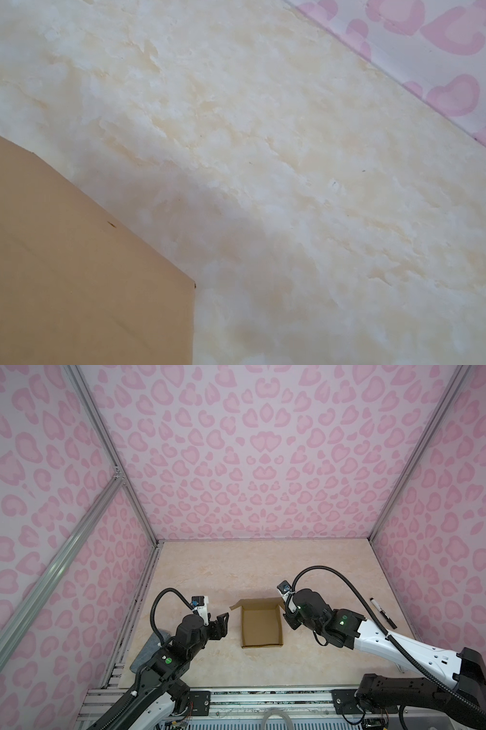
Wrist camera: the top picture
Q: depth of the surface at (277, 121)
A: 40.9 cm from the camera.
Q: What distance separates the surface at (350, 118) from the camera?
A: 45.5 cm.
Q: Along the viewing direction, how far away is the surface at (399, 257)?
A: I'd estimate 38.0 cm.
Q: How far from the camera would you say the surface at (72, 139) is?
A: I'd say 30.4 cm.
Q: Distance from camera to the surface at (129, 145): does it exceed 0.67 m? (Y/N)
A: N
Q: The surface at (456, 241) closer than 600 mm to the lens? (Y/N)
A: Y
